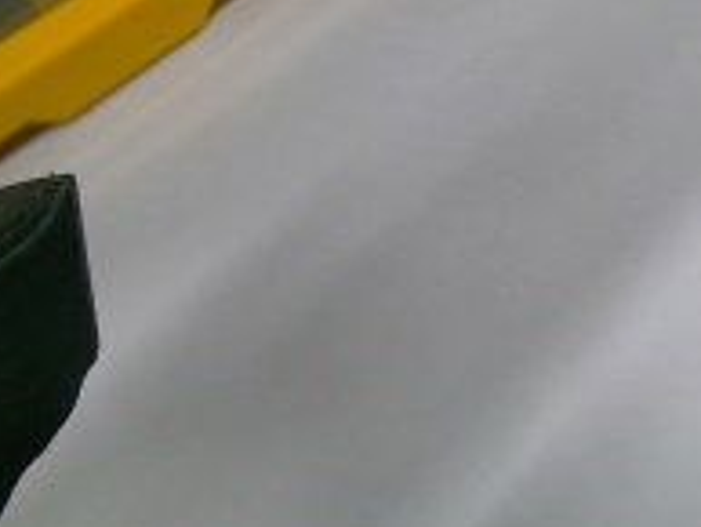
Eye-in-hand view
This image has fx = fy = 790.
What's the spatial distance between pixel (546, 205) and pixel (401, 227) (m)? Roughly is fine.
0.04 m.
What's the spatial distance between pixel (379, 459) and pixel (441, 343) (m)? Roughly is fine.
0.03 m.
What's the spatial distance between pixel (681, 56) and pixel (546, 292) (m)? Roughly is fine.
0.08 m.
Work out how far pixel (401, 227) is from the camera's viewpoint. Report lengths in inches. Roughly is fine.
8 in.
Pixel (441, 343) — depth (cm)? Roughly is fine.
18 cm.
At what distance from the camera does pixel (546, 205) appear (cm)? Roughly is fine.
20 cm.
